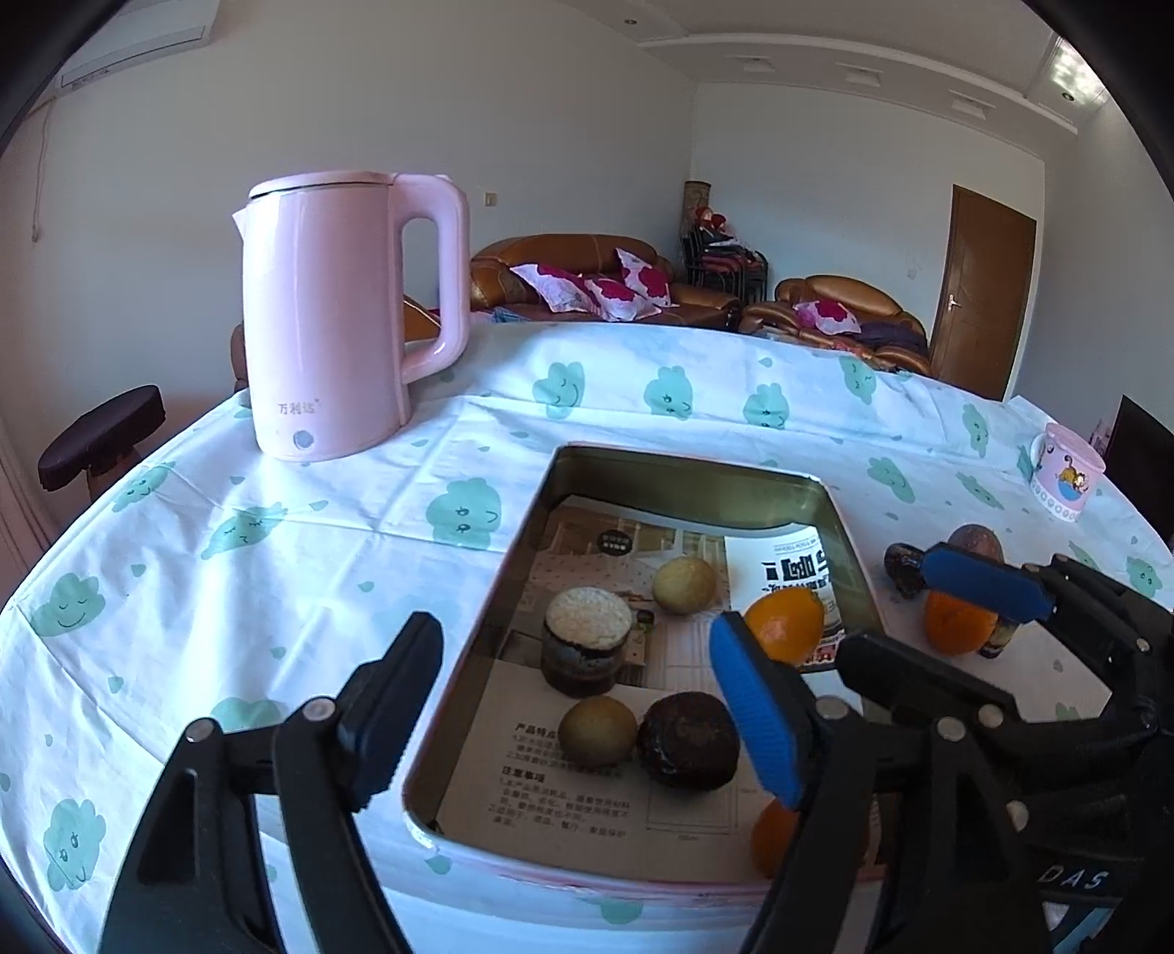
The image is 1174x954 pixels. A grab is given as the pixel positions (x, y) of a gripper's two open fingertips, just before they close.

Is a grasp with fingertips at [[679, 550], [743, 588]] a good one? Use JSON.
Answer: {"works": false, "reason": "misses"}

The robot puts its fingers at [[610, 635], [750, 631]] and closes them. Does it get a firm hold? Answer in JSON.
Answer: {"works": false, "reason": "misses"}

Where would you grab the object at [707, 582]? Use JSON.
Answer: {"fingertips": [[613, 600], [743, 595]]}

